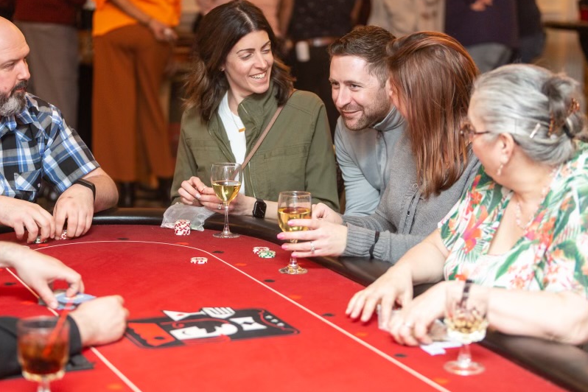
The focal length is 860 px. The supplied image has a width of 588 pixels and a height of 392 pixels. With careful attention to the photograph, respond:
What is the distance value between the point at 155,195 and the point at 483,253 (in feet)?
14.8

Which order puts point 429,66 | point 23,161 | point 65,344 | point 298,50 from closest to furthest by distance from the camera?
1. point 65,344
2. point 429,66
3. point 23,161
4. point 298,50

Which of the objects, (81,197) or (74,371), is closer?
(74,371)

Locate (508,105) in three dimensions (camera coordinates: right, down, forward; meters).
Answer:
(0.48, -0.21, 1.95)

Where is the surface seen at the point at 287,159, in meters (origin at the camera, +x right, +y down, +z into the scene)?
(-0.03, -0.15, 3.44)

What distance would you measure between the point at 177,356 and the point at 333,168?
1905 millimetres

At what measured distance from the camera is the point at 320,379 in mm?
1624

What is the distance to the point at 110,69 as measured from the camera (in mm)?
5880

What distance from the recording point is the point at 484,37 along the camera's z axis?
567 cm

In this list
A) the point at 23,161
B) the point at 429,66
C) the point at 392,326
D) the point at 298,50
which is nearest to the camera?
the point at 392,326

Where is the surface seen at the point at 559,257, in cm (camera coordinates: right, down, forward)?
(57, 13, 185)

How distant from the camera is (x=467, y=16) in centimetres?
570

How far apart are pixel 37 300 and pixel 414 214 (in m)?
1.21

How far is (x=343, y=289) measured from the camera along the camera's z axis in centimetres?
221

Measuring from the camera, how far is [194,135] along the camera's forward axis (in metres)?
3.49

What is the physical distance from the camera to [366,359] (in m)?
1.72

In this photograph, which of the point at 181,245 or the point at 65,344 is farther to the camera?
the point at 181,245

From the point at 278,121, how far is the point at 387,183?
27.0 inches

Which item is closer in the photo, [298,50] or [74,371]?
[74,371]

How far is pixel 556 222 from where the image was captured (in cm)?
190

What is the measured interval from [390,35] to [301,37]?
2607 mm

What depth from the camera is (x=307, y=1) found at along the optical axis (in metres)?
5.69

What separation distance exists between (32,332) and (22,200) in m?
1.31
